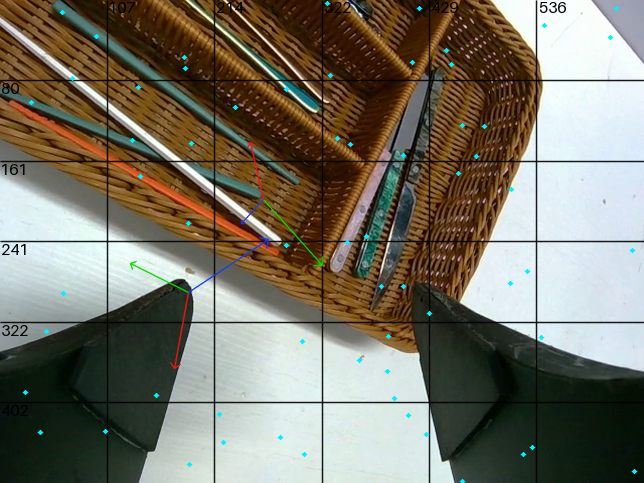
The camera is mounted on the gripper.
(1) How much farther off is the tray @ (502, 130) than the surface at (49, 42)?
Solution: About 0.130 m.
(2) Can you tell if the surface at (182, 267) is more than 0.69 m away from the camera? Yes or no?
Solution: no
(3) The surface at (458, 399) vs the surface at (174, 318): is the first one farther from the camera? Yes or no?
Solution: no
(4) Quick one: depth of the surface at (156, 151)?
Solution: The camera is 0.258 m from the surface at (156, 151).
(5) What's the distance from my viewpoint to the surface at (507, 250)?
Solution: I'd say 0.434 m.
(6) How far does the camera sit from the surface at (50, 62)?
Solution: I'd estimate 0.233 m.
